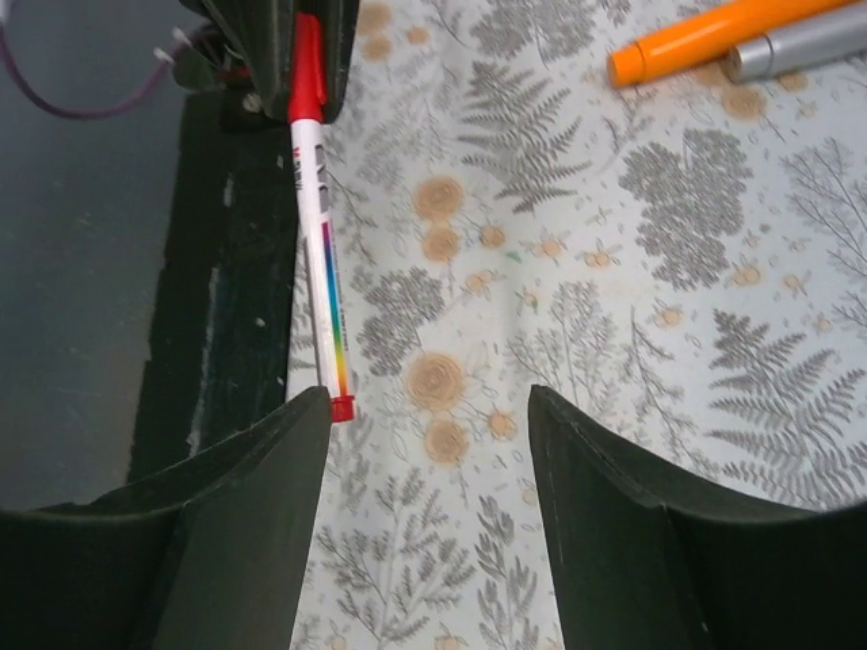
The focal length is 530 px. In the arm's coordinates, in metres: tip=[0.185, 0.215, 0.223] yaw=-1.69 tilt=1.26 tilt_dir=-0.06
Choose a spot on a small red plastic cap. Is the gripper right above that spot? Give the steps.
Small red plastic cap: pixel (342, 405)
Going straight down, the gripper lands at: (493, 482)
Error right in the image ≈ -0.028 m
Error up in the image ≈ 0.002 m
Image right, in the arm's axes = (cos(yaw), sin(yaw)) = (cos(-1.69), sin(-1.69)) = (-0.119, -0.993)
Image up, in the arm's axes = (-sin(yaw), cos(yaw)) = (0.993, -0.119)
Move = error right × image right + error up × image up = -0.028 × (-0.119, -0.993) + 0.002 × (0.993, -0.119) = (0.005, 0.028) m
New position = tip + move = (0.185, 0.215) + (0.005, 0.028) = (0.190, 0.243) m
Length of the move = √(0.005² + 0.028²) = 0.028 m
Lined up (within 0.02 m)? 0.028 ≥ 0.02, so no
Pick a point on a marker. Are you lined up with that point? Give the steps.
Marker: pixel (308, 100)
Going straight down, the gripper lands at: (493, 482)
Error right in the image ≈ -0.038 m
Error up in the image ≈ 0.097 m
Image right, in the arm's axes = (cos(yaw), sin(yaw)) = (cos(-1.69), sin(-1.69)) = (-0.119, -0.993)
Image up, in the arm's axes = (-sin(yaw), cos(yaw)) = (0.993, -0.119)
Move = error right × image right + error up × image up = -0.038 × (-0.119, -0.993) + 0.097 × (0.993, -0.119) = (0.101, 0.026) m
New position = tip + move = (0.185, 0.215) + (0.101, 0.026) = (0.286, 0.241) m
Length of the move = √(0.101² + 0.026²) = 0.104 m
Lined up (within 0.02 m)? 0.104 ≥ 0.02, so no
